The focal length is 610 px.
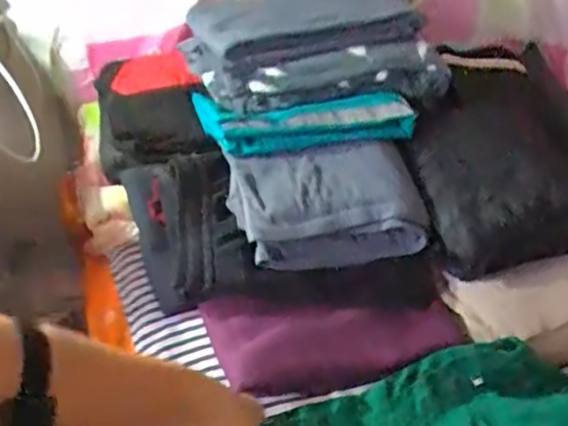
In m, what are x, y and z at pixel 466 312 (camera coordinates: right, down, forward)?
(0.245, 0.134, 0.811)

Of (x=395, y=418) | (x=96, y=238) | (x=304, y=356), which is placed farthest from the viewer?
(x=96, y=238)

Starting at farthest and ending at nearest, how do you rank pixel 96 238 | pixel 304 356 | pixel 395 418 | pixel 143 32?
1. pixel 143 32
2. pixel 96 238
3. pixel 304 356
4. pixel 395 418

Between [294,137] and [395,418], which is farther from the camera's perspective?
[294,137]

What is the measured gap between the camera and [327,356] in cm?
76.9

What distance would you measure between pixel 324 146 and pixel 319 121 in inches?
1.32

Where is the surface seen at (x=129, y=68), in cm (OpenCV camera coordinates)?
(-25.2, -23.8, 102.5)

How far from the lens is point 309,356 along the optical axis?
75.9 centimetres

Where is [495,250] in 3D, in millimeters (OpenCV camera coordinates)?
(288, 51, 820)

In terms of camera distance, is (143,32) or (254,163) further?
(143,32)

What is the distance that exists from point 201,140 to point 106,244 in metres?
0.24

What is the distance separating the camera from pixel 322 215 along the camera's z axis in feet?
2.49

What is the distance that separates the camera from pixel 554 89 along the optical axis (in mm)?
1268

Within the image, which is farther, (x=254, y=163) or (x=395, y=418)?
(x=254, y=163)

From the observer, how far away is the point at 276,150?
781 mm

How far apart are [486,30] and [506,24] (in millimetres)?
67

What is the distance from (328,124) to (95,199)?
36.5 centimetres

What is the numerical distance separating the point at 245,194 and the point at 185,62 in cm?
29.6

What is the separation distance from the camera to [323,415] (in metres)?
0.67

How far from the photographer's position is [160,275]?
95.0 cm

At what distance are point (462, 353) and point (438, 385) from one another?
0.05 meters

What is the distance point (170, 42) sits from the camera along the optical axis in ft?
3.59

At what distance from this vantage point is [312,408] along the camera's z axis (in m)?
0.68
